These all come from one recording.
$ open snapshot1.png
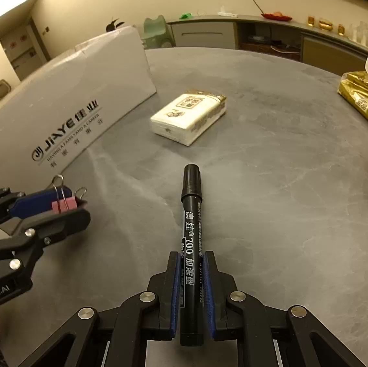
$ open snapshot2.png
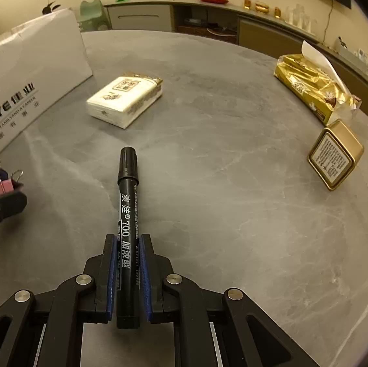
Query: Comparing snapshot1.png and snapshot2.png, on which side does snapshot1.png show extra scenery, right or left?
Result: left
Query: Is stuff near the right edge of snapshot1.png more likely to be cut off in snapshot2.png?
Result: no
